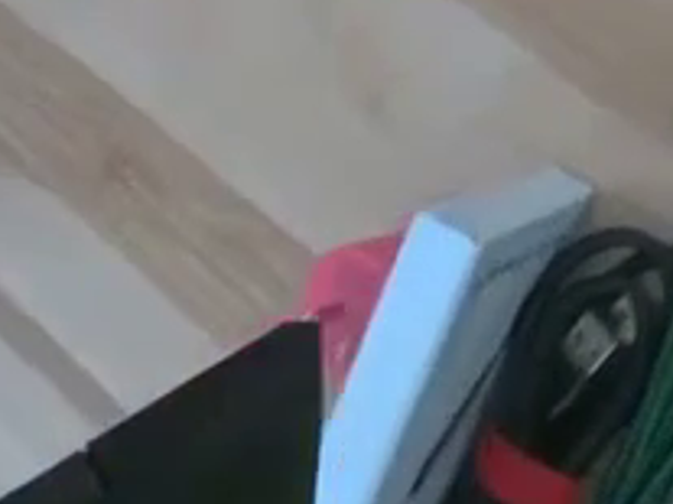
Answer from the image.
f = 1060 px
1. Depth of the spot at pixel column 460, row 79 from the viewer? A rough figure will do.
29 centimeters.
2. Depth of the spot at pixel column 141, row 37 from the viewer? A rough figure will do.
35 centimeters.
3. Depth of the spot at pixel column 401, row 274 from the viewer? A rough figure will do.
21 centimeters.
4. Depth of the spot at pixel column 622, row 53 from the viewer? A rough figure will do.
27 centimeters.
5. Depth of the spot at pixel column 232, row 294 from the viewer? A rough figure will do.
34 centimeters.
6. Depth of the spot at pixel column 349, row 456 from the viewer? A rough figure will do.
22 centimeters.
